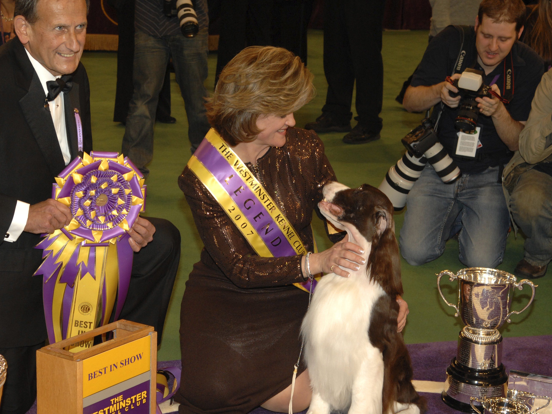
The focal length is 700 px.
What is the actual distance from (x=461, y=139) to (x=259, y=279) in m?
2.13

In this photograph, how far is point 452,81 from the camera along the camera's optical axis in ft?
13.4

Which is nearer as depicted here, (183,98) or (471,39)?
(471,39)

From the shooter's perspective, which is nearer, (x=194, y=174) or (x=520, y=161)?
(x=194, y=174)

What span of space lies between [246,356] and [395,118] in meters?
5.82

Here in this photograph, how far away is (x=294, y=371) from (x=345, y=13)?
4706mm

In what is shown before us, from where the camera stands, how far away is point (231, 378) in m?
2.60

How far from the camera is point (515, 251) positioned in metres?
4.69

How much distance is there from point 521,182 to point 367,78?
107 inches

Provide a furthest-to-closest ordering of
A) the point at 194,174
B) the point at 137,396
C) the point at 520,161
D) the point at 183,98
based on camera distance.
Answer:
1. the point at 183,98
2. the point at 520,161
3. the point at 194,174
4. the point at 137,396

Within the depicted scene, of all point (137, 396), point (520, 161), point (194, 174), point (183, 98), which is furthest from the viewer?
point (183, 98)

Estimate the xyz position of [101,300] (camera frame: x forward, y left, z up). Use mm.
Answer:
(2714, 687, -369)

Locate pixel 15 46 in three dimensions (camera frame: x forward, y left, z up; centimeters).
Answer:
(253, 96, 59)

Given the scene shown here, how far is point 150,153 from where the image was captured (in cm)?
542

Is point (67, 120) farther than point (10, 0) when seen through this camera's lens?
No

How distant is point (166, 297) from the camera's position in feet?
9.88

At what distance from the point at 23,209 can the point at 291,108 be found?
1.04 meters

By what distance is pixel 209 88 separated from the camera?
8.96m

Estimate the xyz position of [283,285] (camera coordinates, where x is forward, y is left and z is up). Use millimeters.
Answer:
(2794, -28, -315)

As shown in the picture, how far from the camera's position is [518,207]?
13.8 feet

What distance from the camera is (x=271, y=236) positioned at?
2.81 meters

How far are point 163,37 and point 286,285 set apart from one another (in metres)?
2.96

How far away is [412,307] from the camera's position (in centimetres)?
378
